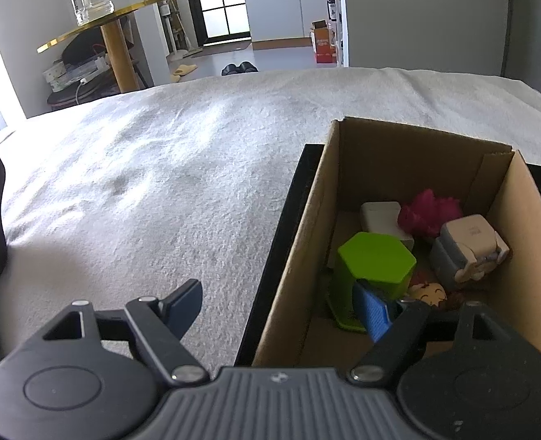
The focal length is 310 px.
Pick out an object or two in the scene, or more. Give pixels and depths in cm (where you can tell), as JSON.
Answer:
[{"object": "white blanket", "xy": [158, 192], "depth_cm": 33.6}, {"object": "gold side table", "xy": [112, 22]}]

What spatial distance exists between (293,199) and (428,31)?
140.1cm

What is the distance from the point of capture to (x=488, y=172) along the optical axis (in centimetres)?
18.4

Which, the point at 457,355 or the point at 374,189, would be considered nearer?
the point at 457,355

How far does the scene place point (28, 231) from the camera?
0.335 m

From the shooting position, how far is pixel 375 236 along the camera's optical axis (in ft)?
0.597

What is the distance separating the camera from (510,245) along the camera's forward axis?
0.162 m

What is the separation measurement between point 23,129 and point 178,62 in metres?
2.005

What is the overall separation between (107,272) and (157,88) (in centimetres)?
54.5

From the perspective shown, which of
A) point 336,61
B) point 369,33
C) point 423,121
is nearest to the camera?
point 423,121

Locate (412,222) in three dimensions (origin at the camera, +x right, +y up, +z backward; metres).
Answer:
(0.099, -0.002, -0.198)

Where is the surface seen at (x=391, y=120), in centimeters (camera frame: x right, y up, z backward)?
(17.5, 14.3, -40.2)

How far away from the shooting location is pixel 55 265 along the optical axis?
276 millimetres

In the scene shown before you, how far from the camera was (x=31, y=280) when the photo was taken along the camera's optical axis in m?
0.265

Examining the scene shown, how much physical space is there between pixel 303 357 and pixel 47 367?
0.150 metres

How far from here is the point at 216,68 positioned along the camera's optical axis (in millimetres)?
2074

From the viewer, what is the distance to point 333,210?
22.6cm
